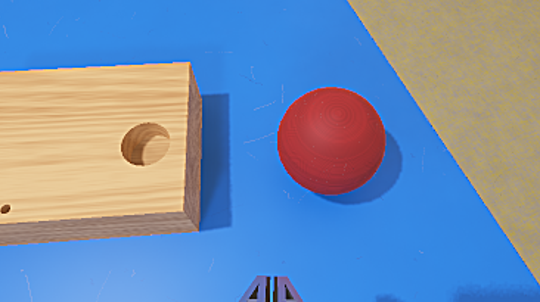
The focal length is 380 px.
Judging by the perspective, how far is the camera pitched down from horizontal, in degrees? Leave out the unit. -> 65
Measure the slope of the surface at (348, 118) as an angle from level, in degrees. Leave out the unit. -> 11
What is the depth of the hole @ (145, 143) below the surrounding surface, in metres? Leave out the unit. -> 0.018
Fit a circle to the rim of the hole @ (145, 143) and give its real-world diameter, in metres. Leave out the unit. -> 0.030
